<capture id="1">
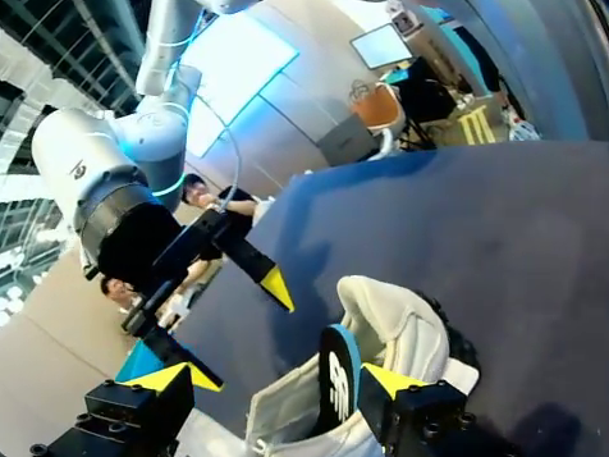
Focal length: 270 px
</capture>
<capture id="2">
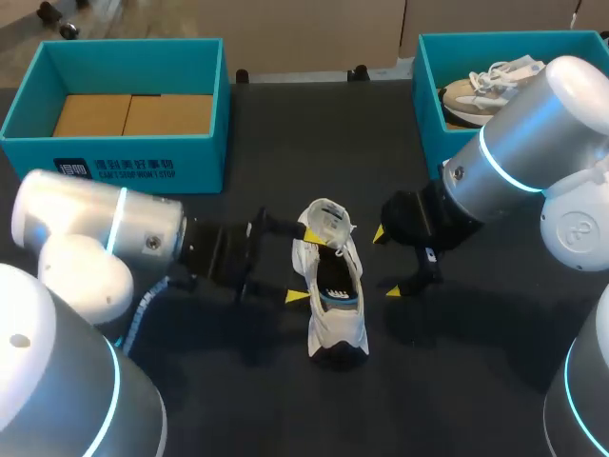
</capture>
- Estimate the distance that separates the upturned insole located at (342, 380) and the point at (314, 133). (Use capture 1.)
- 217.5 centimetres
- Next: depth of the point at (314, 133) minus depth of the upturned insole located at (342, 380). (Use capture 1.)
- 199.1 centimetres
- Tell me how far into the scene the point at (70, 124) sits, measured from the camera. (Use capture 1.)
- 20.4 centimetres
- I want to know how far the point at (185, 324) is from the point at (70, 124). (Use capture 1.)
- 83.8 centimetres
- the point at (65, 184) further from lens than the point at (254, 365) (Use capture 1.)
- No
